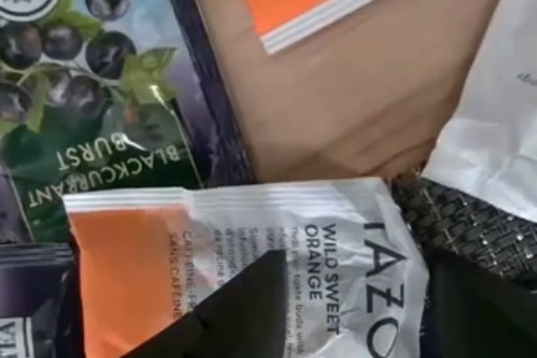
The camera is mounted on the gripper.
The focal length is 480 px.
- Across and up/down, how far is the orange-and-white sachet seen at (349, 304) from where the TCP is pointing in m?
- 0.004 meters left; 0.004 meters down
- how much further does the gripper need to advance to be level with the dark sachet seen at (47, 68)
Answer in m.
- around 0.011 meters
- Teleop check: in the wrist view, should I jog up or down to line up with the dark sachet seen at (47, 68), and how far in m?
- 0.043 meters up
